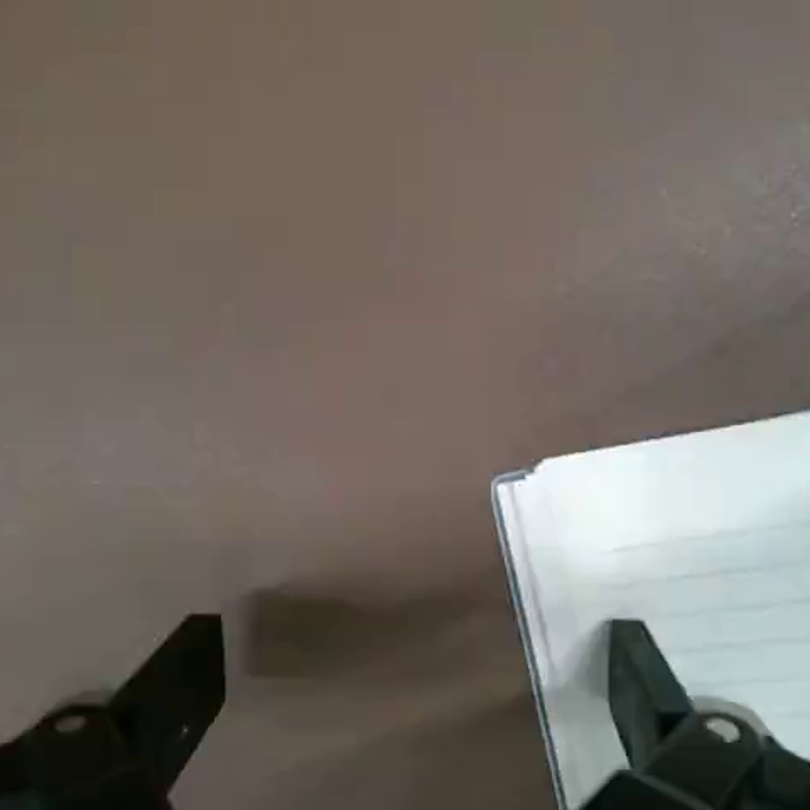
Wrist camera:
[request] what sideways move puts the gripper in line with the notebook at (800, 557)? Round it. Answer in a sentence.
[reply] The lateral offset of the notebook at (800, 557) from the gripper fingertips is 8 cm right.
